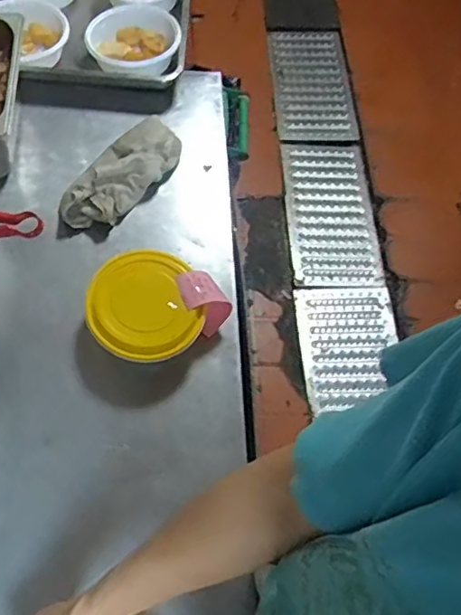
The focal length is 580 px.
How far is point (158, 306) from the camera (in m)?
0.806
